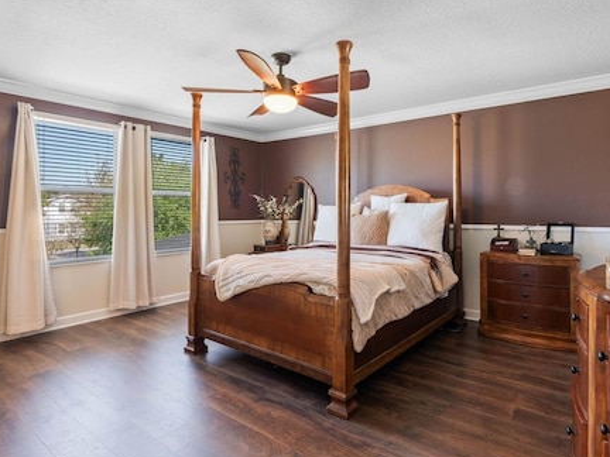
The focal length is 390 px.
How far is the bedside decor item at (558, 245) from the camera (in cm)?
346.7
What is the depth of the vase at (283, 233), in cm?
554.1
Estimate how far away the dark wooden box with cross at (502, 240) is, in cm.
362.5
